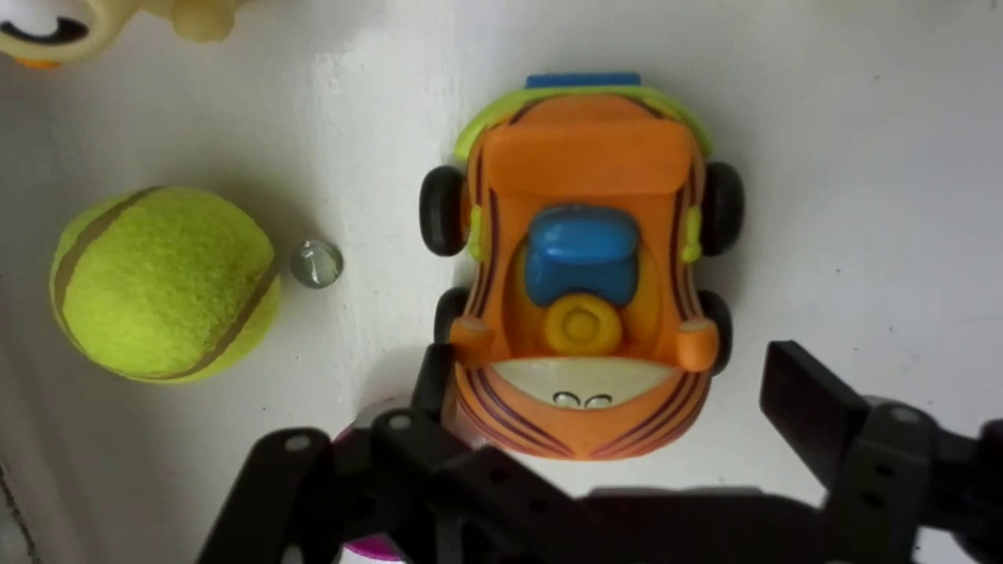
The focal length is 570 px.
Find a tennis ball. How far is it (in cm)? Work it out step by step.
Pixel: (165, 285)
Edge pixels: (164, 188), (164, 384)
Size in the image = 384 - 188 = 196 px
Actual size: about 6.0 cm
Distance = focal length * actual size / size in the image = 570 * 6.0 / 196 = 17.4 cm
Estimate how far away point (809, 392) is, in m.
0.136
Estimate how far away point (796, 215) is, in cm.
19.1
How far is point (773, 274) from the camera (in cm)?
19.9
